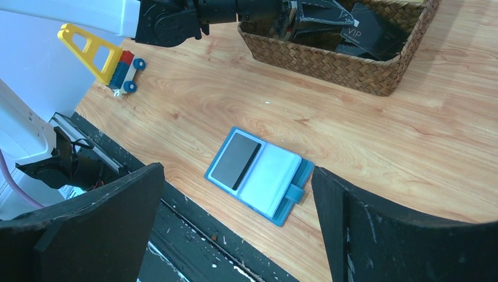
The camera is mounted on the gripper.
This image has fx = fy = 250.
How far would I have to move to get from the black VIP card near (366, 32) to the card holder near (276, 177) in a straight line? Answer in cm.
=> Around 25 centimetres, point to point.
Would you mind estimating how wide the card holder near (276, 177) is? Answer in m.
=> 0.10 metres or so.
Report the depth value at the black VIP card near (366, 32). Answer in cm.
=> Its depth is about 36 centimetres.
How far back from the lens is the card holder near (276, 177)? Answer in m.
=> About 0.37 metres from the camera.
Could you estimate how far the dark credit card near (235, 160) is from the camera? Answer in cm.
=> Around 41 centimetres.
